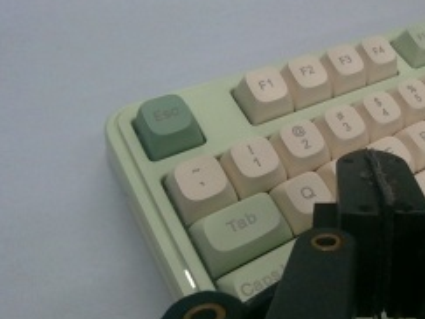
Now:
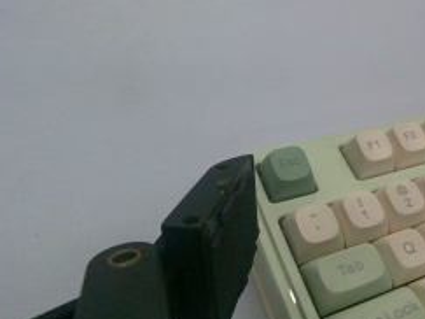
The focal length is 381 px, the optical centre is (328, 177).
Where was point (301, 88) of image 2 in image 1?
[197, 29]
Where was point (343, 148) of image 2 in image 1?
[235, 91]
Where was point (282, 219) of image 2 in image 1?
[164, 179]
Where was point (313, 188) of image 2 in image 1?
[201, 139]
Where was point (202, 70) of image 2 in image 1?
[73, 16]
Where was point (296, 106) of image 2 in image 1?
[191, 49]
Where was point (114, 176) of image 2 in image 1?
out of view
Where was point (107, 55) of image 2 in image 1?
out of view
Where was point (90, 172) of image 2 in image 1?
out of view
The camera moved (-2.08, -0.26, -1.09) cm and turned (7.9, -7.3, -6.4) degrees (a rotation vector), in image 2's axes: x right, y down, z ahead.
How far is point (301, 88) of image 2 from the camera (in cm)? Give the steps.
Match in image 1: (197, 29)
Lens distortion: small
Without the rotation = (197, 29) rotated by (-7.9, 7.3, 6.4) degrees = (267, 80)
Shift in x = 267 - 301 = -34 px
Pixels from centre = 267 - 328 = -61 px
Depth = (focal length * move right - pixels from centre * move ahead) / shift = (381 * (-2.08) - (-61) * (-1.09)) / (-34) = (-792.48 - 66.49) / (-34) = -858.97 / (-34) = 25.3 cm
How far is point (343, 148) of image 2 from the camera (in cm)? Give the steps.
Match in image 1: (235, 91)
Lens distortion: small
Without the rotation = (235, 91) rotated by (-7.9, 7.3, 6.4) degrees = (293, 139)
Shift in x = 293 - 343 = -50 px
Pixels from centre = 293 - 328 = -35 px
Depth = (focal length * move right - pixels from centre * move ahead) / shift = (381 * (-2.08) - (-35) * (-1.09)) / (-50) = (-792.48 - 38.15) / (-50) = -830.63 / (-50) = 16.6 cm
